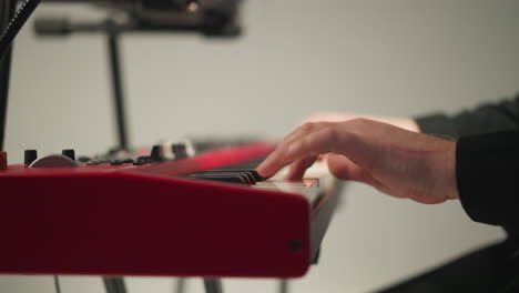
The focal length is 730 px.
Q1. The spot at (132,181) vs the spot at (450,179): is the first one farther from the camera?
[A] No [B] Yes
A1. [A]

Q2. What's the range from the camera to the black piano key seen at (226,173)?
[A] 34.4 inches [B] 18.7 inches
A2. [A]

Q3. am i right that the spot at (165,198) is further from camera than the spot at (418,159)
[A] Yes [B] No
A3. [B]

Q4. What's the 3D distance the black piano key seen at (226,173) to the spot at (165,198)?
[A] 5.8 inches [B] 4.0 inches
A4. [A]

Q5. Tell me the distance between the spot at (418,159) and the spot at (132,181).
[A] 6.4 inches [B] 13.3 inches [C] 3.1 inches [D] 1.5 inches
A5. [B]

